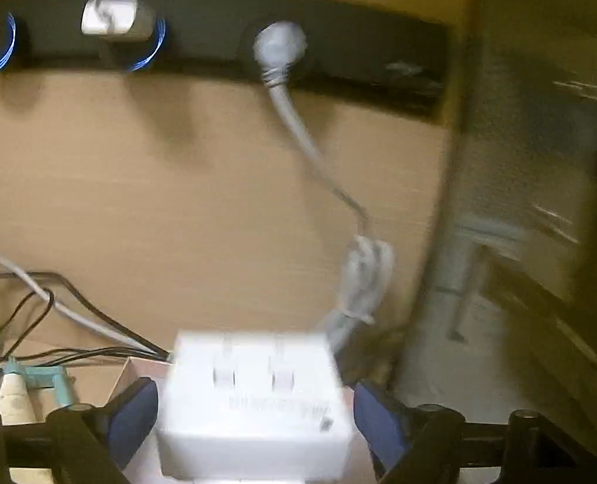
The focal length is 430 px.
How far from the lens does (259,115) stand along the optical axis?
360 mm

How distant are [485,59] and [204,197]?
255mm

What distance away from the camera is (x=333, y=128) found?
364mm

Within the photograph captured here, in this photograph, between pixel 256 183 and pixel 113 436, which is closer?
pixel 113 436

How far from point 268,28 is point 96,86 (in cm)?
16.4

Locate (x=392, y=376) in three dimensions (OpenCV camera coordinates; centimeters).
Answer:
(7.8, 10.9, 34.2)

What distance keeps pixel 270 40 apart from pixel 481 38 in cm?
14.6

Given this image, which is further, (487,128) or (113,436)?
(487,128)

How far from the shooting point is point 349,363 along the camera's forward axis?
15.95 inches

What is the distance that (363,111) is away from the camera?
360 mm

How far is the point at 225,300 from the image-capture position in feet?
1.338

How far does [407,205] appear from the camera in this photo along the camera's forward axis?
384mm

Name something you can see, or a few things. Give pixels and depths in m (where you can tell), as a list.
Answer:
- dark framed panel (570, 181): 0.181 m
- white charger (116, 14): 0.257 m
- grey plug (277, 47): 0.284 m
- cream tube (15, 403): 0.296 m
- white power cube (254, 403)
- black wall power strip (201, 35): 0.322 m

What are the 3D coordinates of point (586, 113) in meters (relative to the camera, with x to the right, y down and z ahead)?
(0.136, -0.063, 0.167)

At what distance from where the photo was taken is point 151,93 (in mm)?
350

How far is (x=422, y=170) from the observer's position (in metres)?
0.374

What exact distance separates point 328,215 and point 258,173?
0.072 meters
